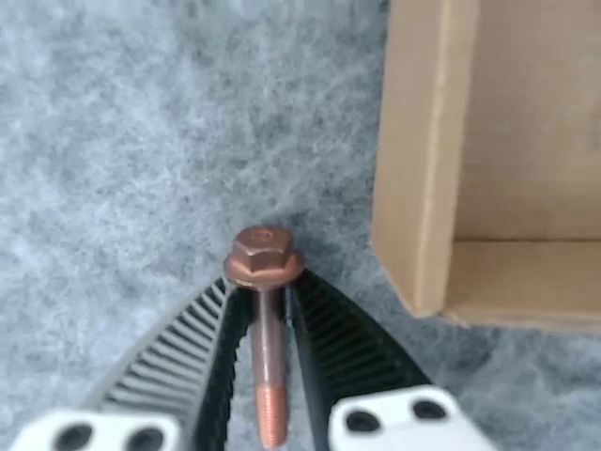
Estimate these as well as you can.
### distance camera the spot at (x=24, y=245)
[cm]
10.9 centimetres.

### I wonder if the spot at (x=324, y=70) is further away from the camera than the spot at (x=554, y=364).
No.

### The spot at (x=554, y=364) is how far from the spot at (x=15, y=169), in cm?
15.6 centimetres.

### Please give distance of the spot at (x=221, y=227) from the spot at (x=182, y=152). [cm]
2.1 centimetres.

